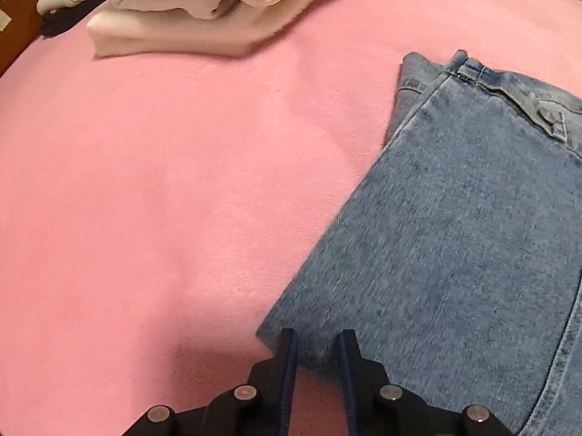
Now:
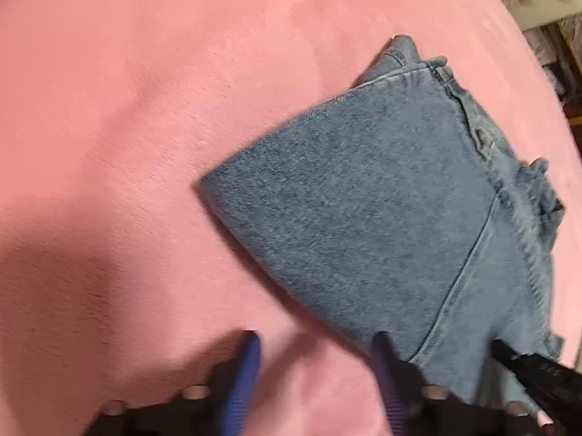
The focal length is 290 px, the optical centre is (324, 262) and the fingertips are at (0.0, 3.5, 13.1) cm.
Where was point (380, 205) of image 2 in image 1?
[447, 284]
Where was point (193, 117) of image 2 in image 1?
[234, 276]
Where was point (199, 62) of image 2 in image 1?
[216, 220]
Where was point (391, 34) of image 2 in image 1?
[398, 60]
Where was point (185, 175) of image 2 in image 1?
[248, 329]
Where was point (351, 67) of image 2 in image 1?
[372, 127]
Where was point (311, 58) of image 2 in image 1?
[326, 142]
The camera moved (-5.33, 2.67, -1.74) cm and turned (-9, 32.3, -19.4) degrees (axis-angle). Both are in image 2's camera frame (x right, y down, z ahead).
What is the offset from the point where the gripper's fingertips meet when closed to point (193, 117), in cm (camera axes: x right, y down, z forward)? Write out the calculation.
Match in image 1: (234, 276)
Lens distortion: too large to triangulate
Estimated depth ≈ 11.6 cm
Right of the camera ≈ -6.3 cm
Down from the camera ≈ -6.9 cm
Offset = (right, down, depth) − fingertips = (-6.3, -6.9, 11.6) − (0.0, 3.5, 13.1) = (-6.3, -10.4, -1.5) cm
Between the fingers? no
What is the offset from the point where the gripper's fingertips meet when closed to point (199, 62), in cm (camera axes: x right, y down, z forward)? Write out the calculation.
Match in image 1: (216, 220)
Lens distortion: too large to triangulate
Estimated depth ≈ 11.5 cm
Right of the camera ≈ -6.6 cm
Down from the camera ≈ -10.6 cm
Offset = (right, down, depth) − fingertips = (-6.6, -10.6, 11.5) − (0.0, 3.5, 13.1) = (-6.6, -14.1, -1.6) cm
Between the fingers? no
